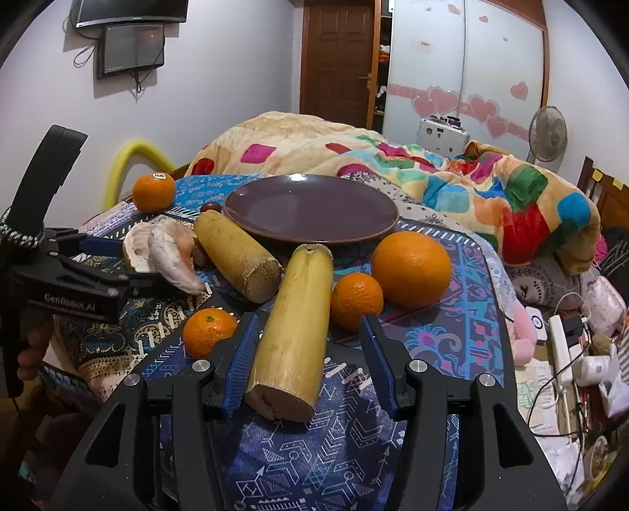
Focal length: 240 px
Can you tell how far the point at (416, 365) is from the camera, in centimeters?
approximately 7.2 centimeters
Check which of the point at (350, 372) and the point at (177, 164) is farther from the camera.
the point at (177, 164)
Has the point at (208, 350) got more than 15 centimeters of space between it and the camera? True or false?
false
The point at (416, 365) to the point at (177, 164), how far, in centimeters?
approximately 165.2 centimeters
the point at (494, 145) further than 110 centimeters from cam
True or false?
true
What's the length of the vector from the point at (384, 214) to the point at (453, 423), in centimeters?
approximately 21.2 centimeters
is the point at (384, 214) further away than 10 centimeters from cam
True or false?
true
